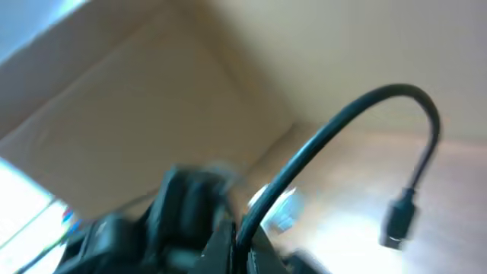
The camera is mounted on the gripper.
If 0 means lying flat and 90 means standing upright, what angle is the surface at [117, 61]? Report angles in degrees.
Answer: 88°
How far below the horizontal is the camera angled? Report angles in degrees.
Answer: 24°
